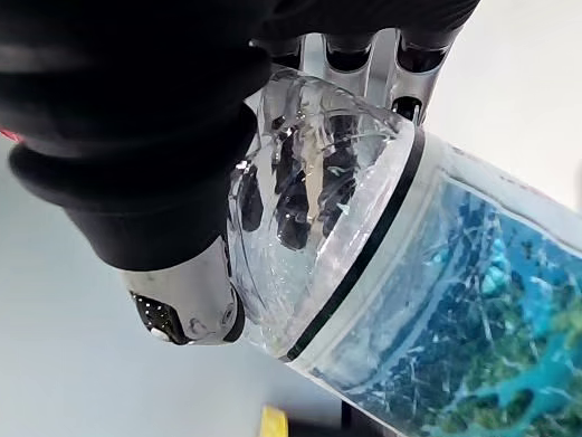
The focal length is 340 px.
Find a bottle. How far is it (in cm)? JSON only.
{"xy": [433, 291], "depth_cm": 7.6}
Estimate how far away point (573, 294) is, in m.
0.073
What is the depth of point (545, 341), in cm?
7.3
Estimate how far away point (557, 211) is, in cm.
8.1
